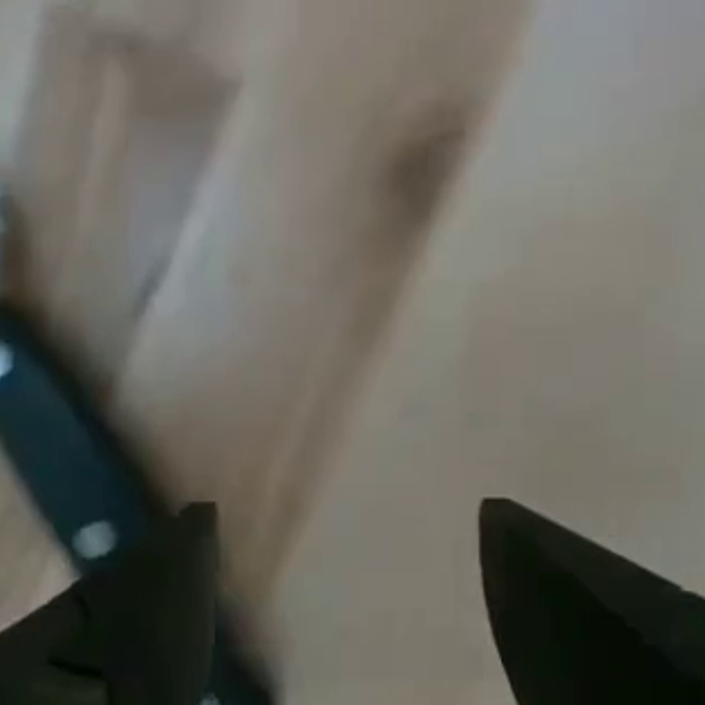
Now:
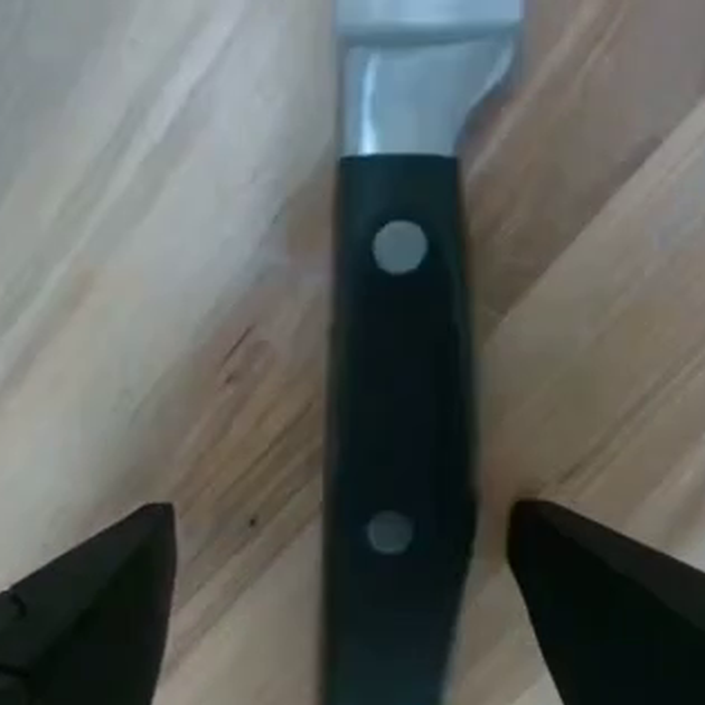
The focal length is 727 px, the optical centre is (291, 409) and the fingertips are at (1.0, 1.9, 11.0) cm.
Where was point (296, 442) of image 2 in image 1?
[12, 532]
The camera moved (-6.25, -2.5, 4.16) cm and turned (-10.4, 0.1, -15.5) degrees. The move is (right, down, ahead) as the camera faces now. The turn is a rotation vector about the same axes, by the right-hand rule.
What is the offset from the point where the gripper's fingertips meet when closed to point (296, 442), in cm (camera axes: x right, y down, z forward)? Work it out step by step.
Same point in image 1: (12, 532)
Lens distortion: small
Corrected for the turn = (12, 532) rotated by (10.4, -0.1, 15.5) degrees = (7, 322)
Disparity in x = 7 − 296 = -289 px
Pixels from centre = 7 − 291 = -284 px
Depth = (focal length × move right − pixels from centre × move ahead) / disparity = (727 × (-6.25) − (-284) × 4.16) / (-289) = (-4543.75 − (-1181.44)) / (-289) = -3362.31 / (-289) = 11.6 cm
Right of the camera = (x − centre x) × depth / focal length = (296 − 291) × 11.6 / 727 = 0.1 cm
Down from the camera = (y − centre y) × depth / focal length = (442 − 409) × 11.6 / 727 = 0.5 cm
From the fingertips = (right, down, depth) − fingertips = (0.1, 0.5, 11.6) − (1.0, 1.9, 11.0) = (-0.9, -1.4, 0.6) cm
If I closed now, would that point be between the fingertips? maybe
